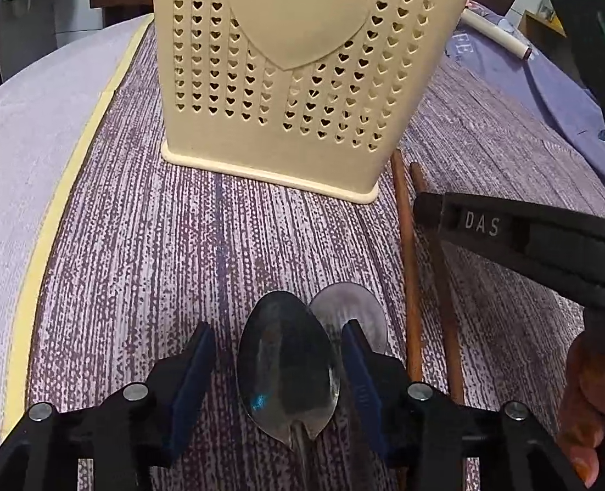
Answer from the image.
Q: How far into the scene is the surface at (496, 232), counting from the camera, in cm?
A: I'd say 9.1cm.
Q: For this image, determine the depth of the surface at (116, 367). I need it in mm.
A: Around 110mm.
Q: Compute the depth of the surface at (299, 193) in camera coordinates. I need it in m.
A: It's about 0.188m away.
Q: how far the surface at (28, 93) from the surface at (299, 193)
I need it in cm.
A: It's about 26.7cm.
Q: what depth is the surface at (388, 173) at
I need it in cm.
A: 21.9cm, roughly.
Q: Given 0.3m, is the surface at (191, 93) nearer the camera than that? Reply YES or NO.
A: YES.
